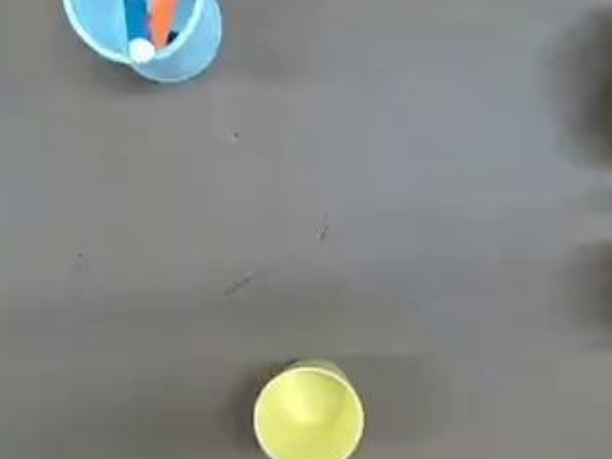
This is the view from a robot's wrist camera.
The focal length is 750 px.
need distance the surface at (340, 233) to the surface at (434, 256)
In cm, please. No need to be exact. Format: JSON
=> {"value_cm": 8}
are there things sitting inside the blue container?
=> yes, there are a few items in it.
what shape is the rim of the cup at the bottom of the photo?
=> round, like a circle
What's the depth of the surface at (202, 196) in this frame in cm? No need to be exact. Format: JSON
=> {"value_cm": 59}
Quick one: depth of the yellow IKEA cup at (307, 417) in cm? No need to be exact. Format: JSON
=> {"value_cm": 55}
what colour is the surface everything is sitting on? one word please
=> grey
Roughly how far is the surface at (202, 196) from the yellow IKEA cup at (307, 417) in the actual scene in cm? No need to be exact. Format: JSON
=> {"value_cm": 19}
